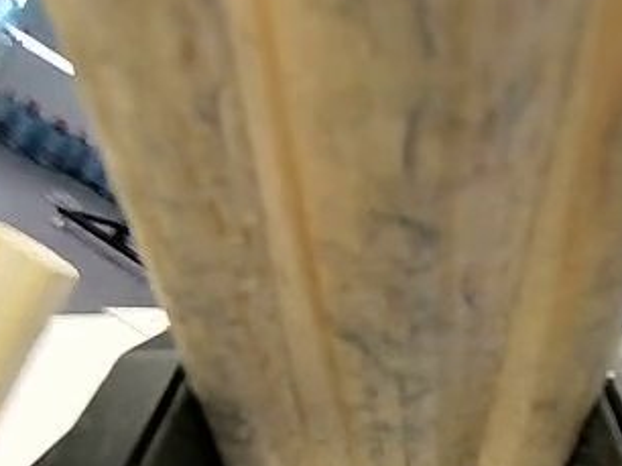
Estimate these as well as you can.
Query: Tell me the distance from the camera to the spot at pixel (531, 436). A rough figure will do. Tell me briefly.
Result: Around 6 centimeters.
Query: how far away is the spot at pixel (279, 312) from the camera in this shot
A rough figure will do. Tell me briefly.
Result: Maybe 6 centimeters.
Query: Which one is closer to the lens, the spot at pixel (606, 127) or the spot at pixel (344, 446), in this image? Tell me briefly.
Result: The spot at pixel (606, 127), it seems.
